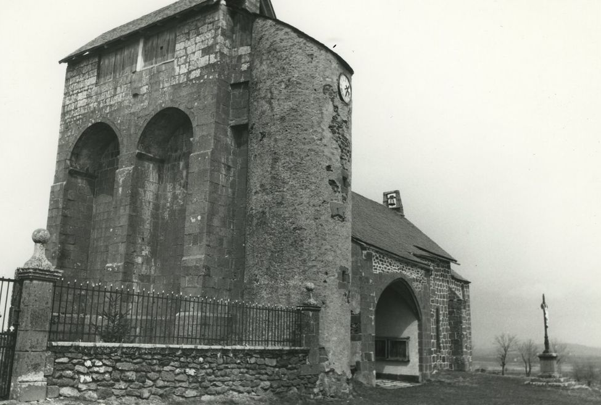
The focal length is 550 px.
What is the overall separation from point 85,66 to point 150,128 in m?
4.16

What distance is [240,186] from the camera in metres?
14.1

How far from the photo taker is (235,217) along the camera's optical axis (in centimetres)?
1394

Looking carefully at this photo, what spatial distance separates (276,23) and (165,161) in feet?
16.5

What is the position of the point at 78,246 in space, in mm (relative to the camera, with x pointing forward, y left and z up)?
(16472, 6646, -1300)

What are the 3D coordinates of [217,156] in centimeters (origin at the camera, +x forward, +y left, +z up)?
(1381, 208, 115)

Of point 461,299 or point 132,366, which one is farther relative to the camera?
point 461,299

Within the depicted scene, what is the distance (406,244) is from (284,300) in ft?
33.8

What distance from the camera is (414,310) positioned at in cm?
1920

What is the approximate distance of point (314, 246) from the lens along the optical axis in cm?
1281

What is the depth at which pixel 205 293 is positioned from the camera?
1282 centimetres

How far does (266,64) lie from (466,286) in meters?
17.4

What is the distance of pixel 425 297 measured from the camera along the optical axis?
19.7 meters

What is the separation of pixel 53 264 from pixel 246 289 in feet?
21.4

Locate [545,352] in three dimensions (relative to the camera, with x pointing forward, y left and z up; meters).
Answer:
(20.53, -9.14, -5.58)

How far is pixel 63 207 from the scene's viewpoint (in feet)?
54.2

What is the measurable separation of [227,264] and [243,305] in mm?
2402

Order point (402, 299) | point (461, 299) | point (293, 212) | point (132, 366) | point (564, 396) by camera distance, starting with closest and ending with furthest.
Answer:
point (132, 366), point (293, 212), point (564, 396), point (402, 299), point (461, 299)

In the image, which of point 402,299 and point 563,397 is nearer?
point 563,397

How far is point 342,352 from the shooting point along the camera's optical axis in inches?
501

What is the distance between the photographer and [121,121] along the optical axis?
632 inches

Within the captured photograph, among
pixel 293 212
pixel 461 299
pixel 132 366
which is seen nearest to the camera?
pixel 132 366

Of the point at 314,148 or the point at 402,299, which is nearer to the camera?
the point at 314,148
